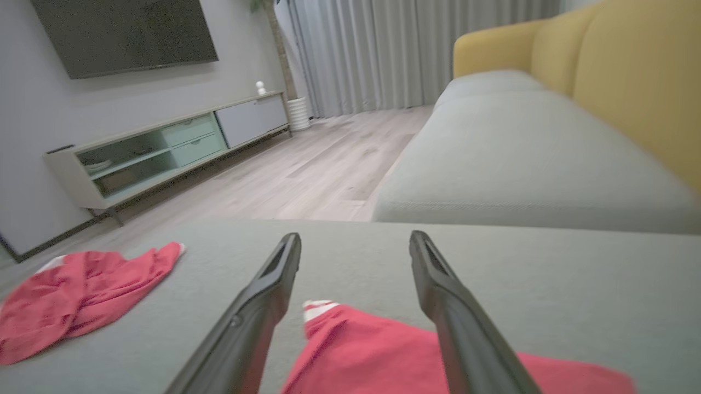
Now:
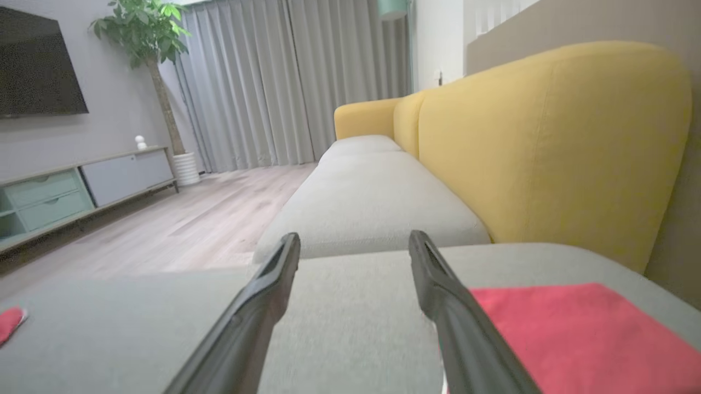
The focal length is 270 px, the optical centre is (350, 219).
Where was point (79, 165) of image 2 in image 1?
[214, 110]
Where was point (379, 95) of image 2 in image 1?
[513, 18]
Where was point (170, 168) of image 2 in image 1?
[285, 113]
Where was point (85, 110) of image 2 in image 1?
[216, 58]
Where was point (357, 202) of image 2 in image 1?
[503, 156]
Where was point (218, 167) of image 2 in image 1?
[325, 112]
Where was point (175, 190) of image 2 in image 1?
[289, 135]
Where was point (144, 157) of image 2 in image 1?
[264, 102]
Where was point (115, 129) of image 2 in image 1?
[240, 75]
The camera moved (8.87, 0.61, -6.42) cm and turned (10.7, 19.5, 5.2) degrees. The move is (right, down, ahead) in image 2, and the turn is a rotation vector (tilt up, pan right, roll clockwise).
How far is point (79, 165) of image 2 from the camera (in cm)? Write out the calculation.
Match in image 1: (214, 110)
Lens distortion: too large to triangulate
Depth by eye ~ 182.6 cm
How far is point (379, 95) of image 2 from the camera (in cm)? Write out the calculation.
Match in image 1: (513, 18)
Lens distortion: small
Corrected for the turn = (513, 18) rotated by (-10.7, -19.5, -5.2) degrees = (383, 97)
Shift in x = 383 - 379 = 4 px, too small to triangulate
Depth by eye ~ 337.8 cm
